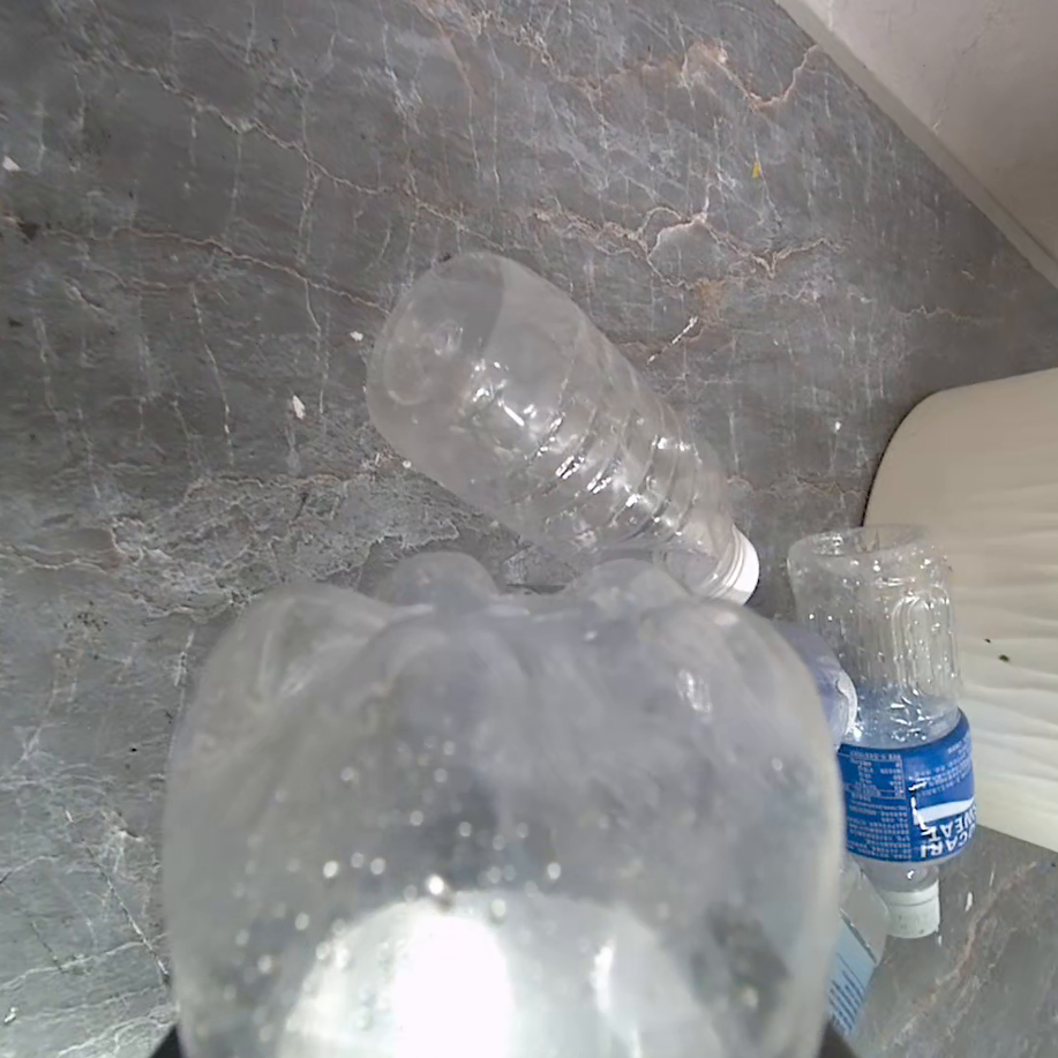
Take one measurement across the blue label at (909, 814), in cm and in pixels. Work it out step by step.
Real size ≈ 4.3 cm
Opposite edges: (904, 748), (914, 861)
Size in pixels = √((914 − 904)² + (861 − 748)²) = 113 px
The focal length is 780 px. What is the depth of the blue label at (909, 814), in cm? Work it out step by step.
Distance from the camera = focal length × real size ÷ size in pixels = 780 × 4.3 ÷ 113 = 29.7 cm
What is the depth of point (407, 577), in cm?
22.7
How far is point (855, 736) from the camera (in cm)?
31.0
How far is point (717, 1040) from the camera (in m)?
0.060
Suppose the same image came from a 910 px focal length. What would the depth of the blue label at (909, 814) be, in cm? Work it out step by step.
Distance from the camera = focal length × real size ÷ size in pixels = 910 × 4.3 ÷ 113 = 34.6 cm
